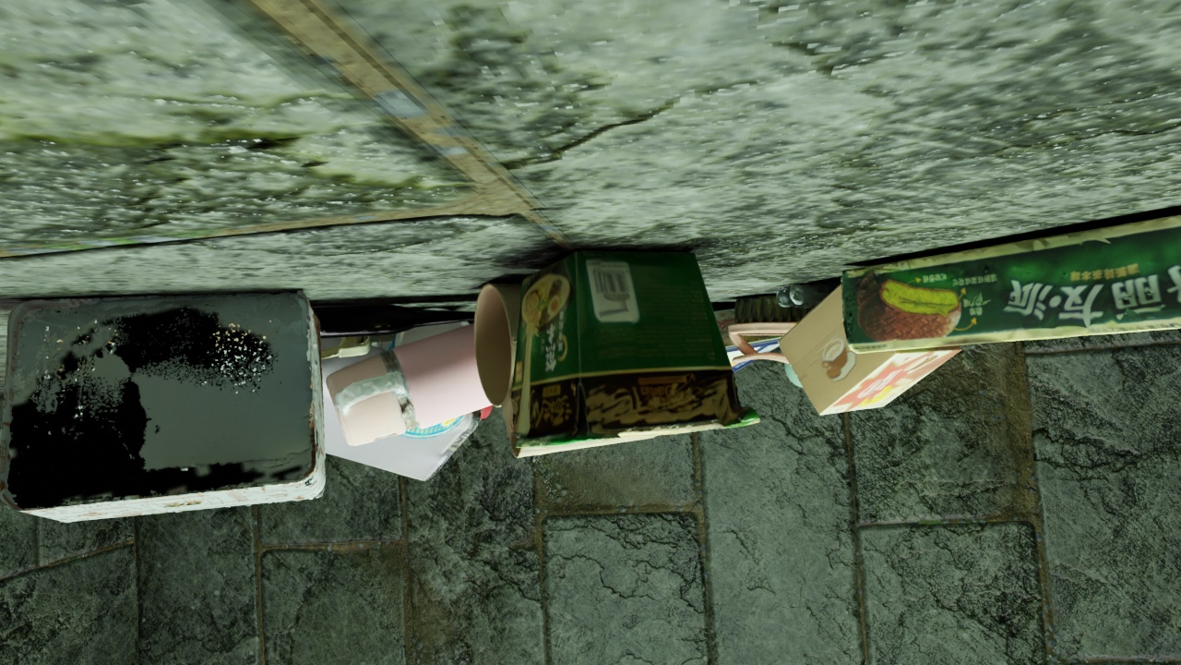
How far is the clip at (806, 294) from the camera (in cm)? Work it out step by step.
Edges: (776, 292), (831, 292)
Physical size ≈ 4.7 cm
Apparent size = 831 - 776 = 55 px
Focal length ≈ 850 px
Depth = focal length × physical size / apparent size = 850 × 4.7 / 55 = 72.6 cm
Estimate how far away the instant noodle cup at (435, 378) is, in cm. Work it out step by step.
Edges: (427, 337), (450, 419)
Physical size ≈ 10.4 cm
Apparent size = √((450 - 427)² + (419 - 337)²) = 85 px
Depth = focal length × physical size / apparent size = 850 × 10.4 / 85 = 104.0 cm
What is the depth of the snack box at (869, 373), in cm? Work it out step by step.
Edges: (780, 341), (959, 351)
Physical size ≈ 15.1 cm
Apparent size = √((959 - 780)² + (351 - 341)²) = 179 px
Depth = focal length × physical size / apparent size = 850 × 15.1 / 179 = 71.7 cm
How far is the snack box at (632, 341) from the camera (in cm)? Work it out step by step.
Edges: (511, 415), (758, 416)
Physical size ≈ 14.3 cm
Apparent size = √((758 - 511)² + (416 - 415)²) = 247 px
Depth = focal length × physical size / apparent size = 850 × 14.3 / 247 = 49.2 cm
